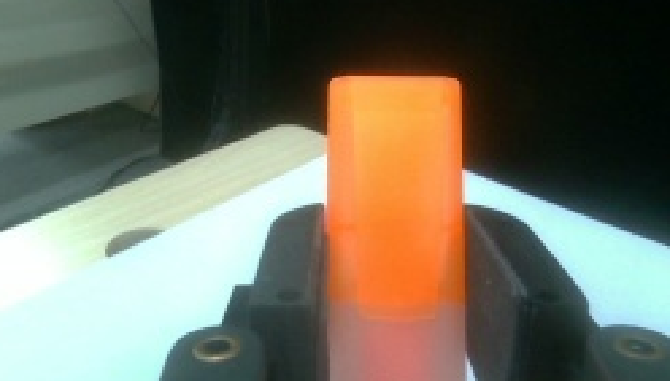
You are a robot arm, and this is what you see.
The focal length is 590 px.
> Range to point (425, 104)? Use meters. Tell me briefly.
The depth of point (425, 104) is 0.097 m.
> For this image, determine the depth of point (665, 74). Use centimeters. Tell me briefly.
The distance from the camera to point (665, 74) is 67.7 cm.
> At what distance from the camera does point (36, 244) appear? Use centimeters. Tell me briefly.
In camera coordinates, point (36, 244) has a depth of 40.2 cm.
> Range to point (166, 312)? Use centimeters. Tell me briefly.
The camera sees point (166, 312) at a depth of 32.4 cm.
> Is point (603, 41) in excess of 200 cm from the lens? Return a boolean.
False
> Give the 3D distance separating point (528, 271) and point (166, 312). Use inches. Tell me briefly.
The actual distance between point (528, 271) and point (166, 312) is close to 11.0 in.
